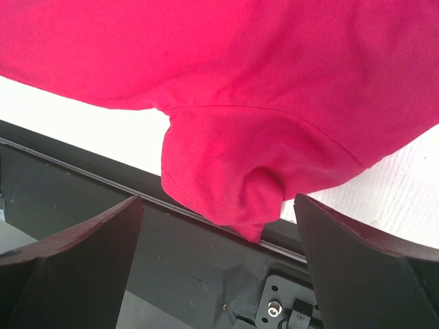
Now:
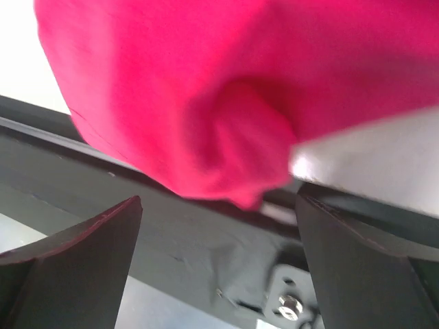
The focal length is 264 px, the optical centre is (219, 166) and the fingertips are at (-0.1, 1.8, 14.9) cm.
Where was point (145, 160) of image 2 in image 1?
[202, 202]
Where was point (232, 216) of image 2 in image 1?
[242, 244]
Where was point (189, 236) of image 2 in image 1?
[211, 260]
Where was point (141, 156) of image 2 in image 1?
[201, 200]
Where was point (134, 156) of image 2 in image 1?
[196, 200]
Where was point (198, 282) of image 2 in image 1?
[209, 300]
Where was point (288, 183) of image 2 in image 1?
[278, 225]
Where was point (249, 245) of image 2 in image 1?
[250, 265]
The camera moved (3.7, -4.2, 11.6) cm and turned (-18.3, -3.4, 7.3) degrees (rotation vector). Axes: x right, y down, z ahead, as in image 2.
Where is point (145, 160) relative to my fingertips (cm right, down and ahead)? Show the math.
Match in image 1: (202, 202)
Lens distortion: small
Without the rotation = (202, 202) rotated by (18.3, 3.4, -7.3) degrees = (217, 118)
Parallax in x = 217 − 145 = 72 px
Pixels from centre = 217 − 219 = -2 px
Depth = (focal length × move right − pixels from centre × move ahead) / parallax = (264 × 3.7 − (-2) × 11.6) / 72 = (976.8 − (-23.2)) / 72 = 1000 / 72 = 13.9 cm
Right of the camera = (x − centre x) × depth / focal length = (145 − 219) × 13.9 / 264 = -3.9 cm
Down from the camera = (y − centre y) × depth / focal length = (160 − 166) × 13.9 / 264 = -0.3 cm
Offset = (right, down, depth) − fingertips = (-3.9, -0.3, 13.9) − (-0.1, 1.8, 14.9) = (-3.8, -2.1, -1.0) cm
Is that point where the fingertips would close? no
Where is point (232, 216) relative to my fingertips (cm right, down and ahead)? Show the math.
Match in image 1: (242, 244)
Lens distortion: small
Without the rotation = (242, 244) rotated by (18.3, 3.4, -7.3) degrees = (261, 154)
Parallax in y = 154 − 216 = -62 px
Pixels from centre = 154 − 166 = -12 px
Depth = (focal length × move down − pixels from centre × move ahead) / parallax = (264 × (-4.2) − (-12) × 11.6) / (-62) = (-1108.8 − (-139.2)) / (-62) = -969.6 / (-62) = 15.6 cm
Right of the camera = (x − centre x) × depth / focal length = (232 − 219) × 15.6 / 264 = 0.8 cm
Down from the camera = (y − centre y) × depth / focal length = (216 − 166) × 15.6 / 264 = 3.0 cm
Offset = (right, down, depth) − fingertips = (0.8, 3.0, 15.6) − (-0.1, 1.8, 14.9) = (0.9, 1.2, 0.7) cm
Is that point where the fingertips would close? maybe
